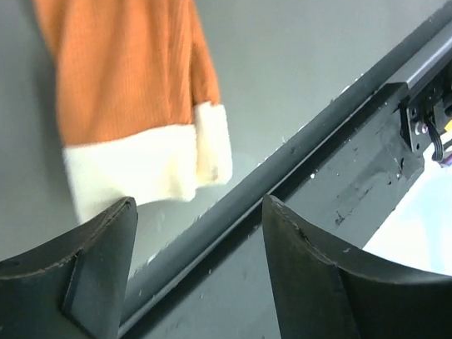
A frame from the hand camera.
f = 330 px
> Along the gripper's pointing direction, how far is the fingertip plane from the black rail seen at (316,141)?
roughly 109 millimetres
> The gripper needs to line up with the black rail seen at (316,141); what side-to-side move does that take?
right 100 millimetres
